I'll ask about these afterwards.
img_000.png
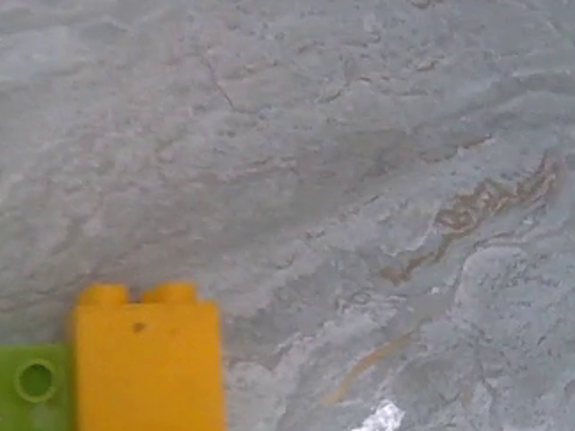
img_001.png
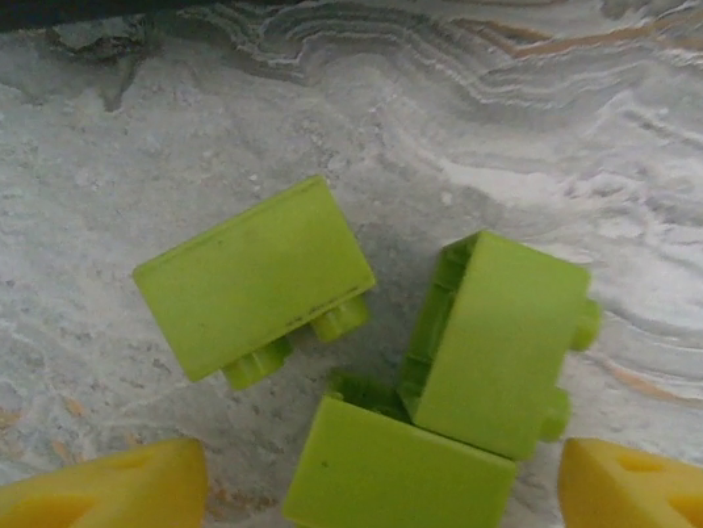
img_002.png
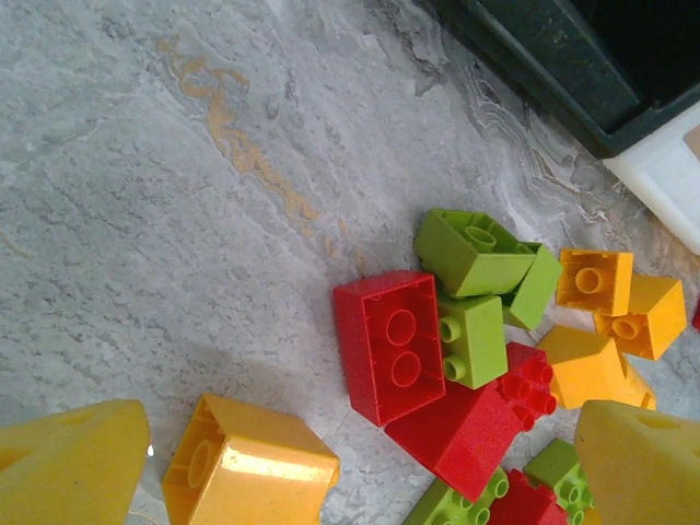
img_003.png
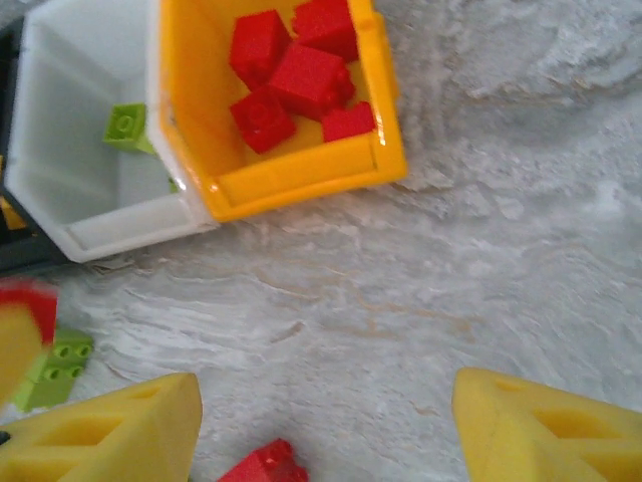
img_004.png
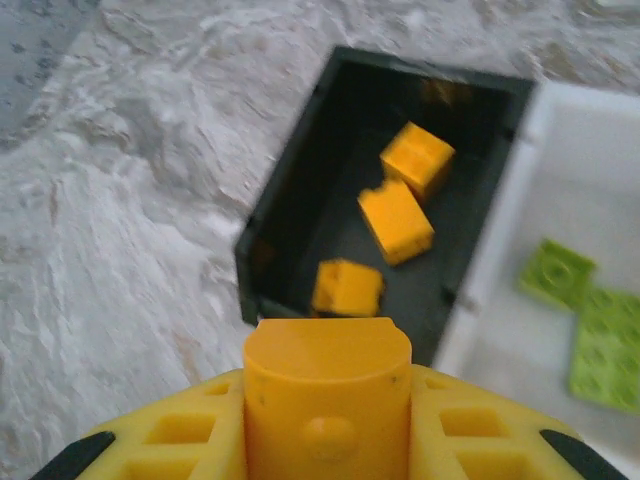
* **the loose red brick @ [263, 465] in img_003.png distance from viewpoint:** 0.198 m
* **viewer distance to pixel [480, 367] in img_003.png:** 0.202 m
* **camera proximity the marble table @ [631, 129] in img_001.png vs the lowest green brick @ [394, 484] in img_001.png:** The lowest green brick
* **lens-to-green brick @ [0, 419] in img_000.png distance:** 0.141 m
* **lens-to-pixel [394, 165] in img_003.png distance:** 0.206 m
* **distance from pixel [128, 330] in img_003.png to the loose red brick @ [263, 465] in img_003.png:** 0.150 m
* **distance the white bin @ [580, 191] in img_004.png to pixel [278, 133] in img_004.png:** 0.226 m
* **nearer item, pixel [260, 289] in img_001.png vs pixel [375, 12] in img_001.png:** Pixel [260, 289] in img_001.png
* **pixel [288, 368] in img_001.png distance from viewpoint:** 0.108 m
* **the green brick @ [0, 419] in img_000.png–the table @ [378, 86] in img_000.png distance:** 0.145 m
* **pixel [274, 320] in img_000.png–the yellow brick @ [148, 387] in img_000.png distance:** 0.055 m
